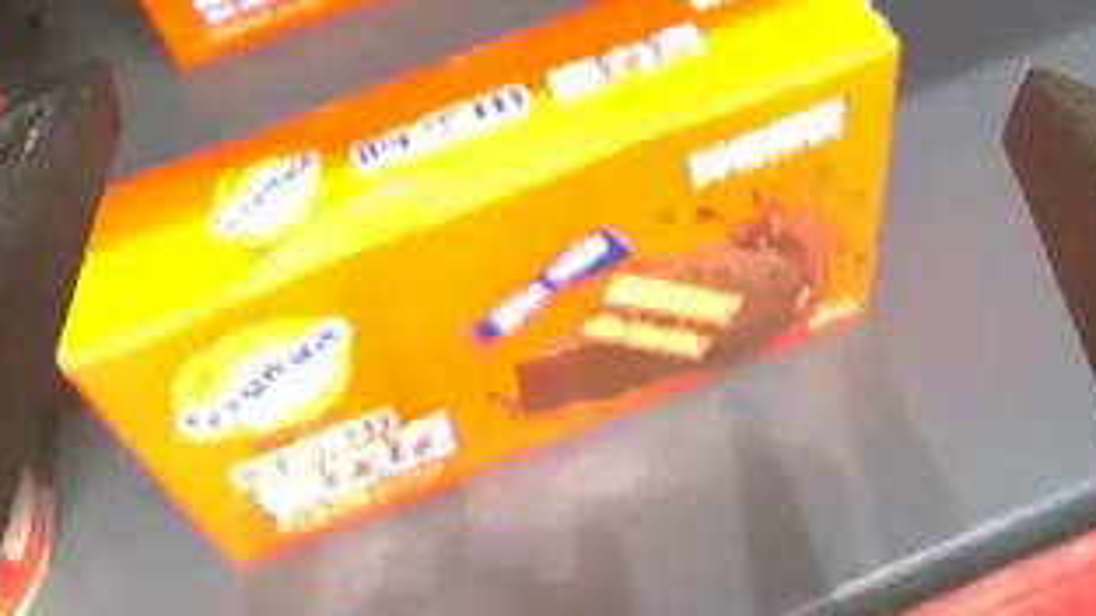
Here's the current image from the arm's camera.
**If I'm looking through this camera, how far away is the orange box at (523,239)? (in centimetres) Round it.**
Approx. 23 centimeters.

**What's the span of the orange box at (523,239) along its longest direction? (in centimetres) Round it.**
Approx. 17 centimeters.

